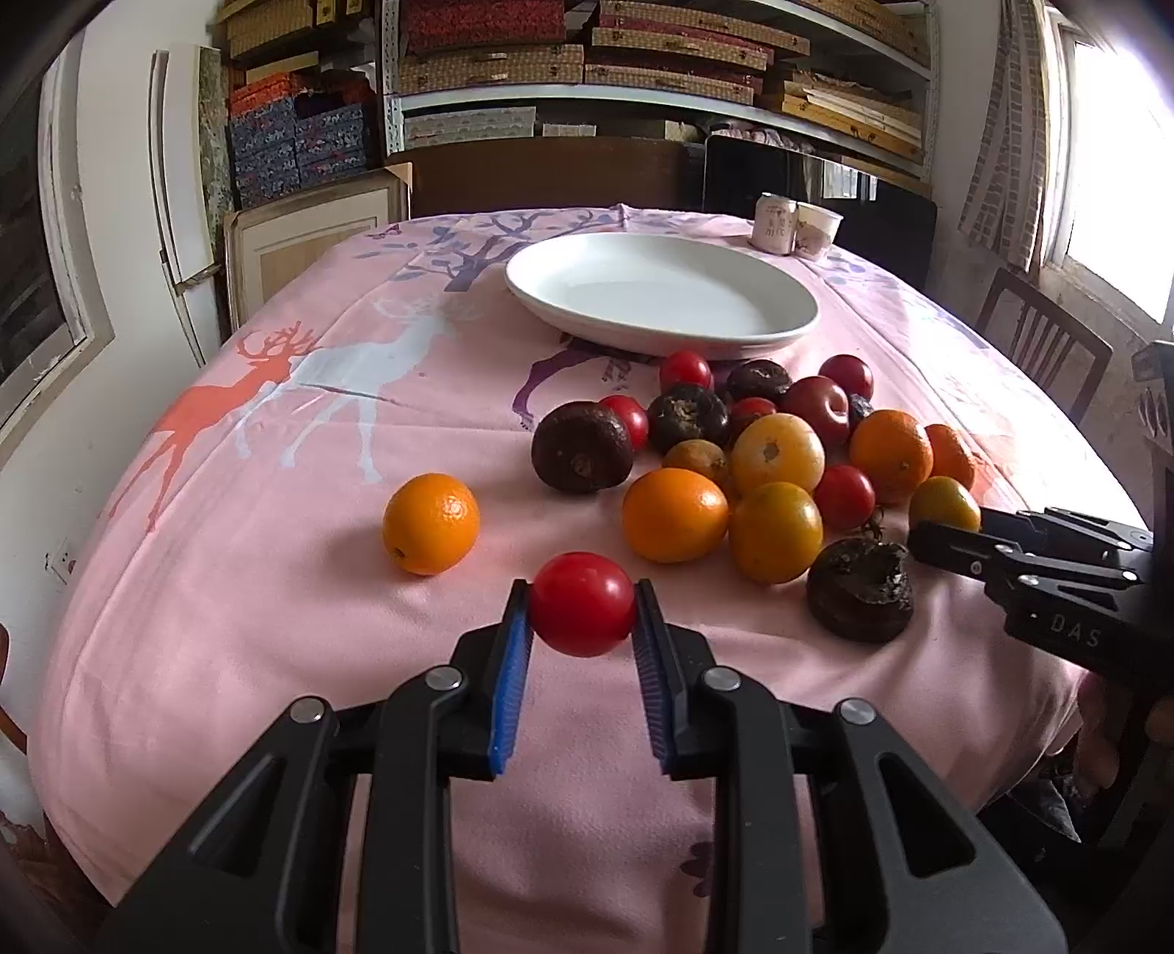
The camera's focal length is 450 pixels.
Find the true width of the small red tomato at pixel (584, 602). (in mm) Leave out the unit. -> 25
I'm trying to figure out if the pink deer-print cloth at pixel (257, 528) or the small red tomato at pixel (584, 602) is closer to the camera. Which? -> small red tomato
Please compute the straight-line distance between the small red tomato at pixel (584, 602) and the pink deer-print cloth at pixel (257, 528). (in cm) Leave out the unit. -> 15.9
